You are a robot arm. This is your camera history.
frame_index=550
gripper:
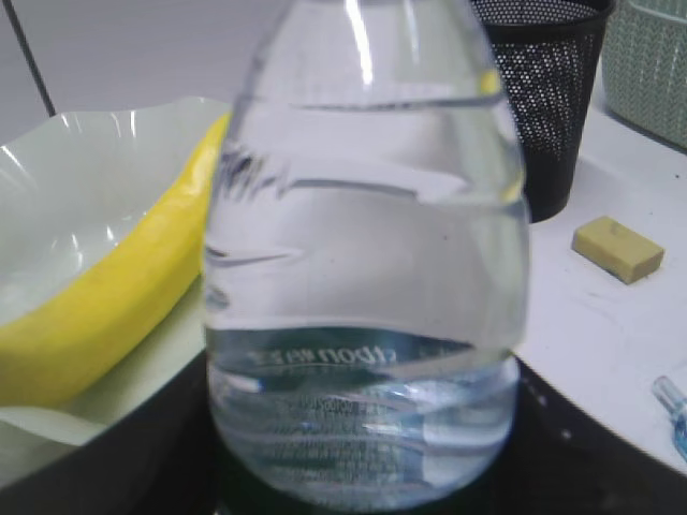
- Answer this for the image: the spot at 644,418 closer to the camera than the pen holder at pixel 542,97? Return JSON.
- {"estimate": true}
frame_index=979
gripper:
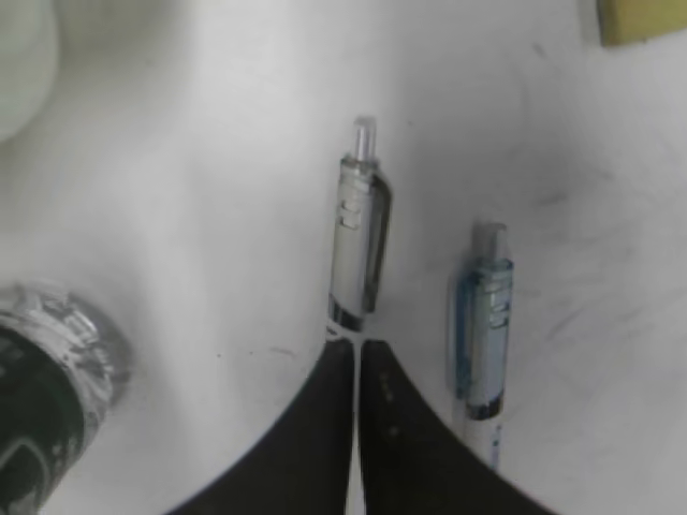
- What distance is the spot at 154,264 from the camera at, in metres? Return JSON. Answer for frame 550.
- {"estimate_m": 0.208}
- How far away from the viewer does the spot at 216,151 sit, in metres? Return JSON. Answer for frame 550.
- {"estimate_m": 0.243}
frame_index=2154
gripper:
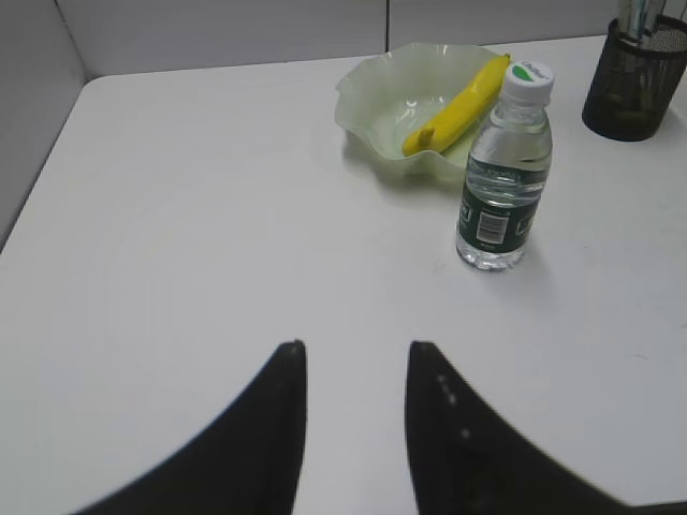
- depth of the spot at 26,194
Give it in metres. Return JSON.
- {"estimate_m": 0.545}
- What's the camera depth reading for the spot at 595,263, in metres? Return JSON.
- {"estimate_m": 0.447}
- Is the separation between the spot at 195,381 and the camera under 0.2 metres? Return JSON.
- {"estimate": false}
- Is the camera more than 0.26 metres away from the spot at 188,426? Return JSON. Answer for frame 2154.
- {"estimate": true}
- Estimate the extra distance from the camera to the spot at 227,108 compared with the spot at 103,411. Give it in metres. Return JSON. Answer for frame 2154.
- {"estimate_m": 0.257}
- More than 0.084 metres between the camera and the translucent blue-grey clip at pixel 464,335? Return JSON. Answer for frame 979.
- {"estimate": true}
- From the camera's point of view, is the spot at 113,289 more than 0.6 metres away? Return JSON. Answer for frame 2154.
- {"estimate": false}
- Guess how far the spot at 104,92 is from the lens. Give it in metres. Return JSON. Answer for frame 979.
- {"estimate_m": 0.155}
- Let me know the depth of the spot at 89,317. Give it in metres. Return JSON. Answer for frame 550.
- {"estimate_m": 0.184}
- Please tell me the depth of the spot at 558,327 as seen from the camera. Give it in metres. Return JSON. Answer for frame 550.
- {"estimate_m": 0.213}
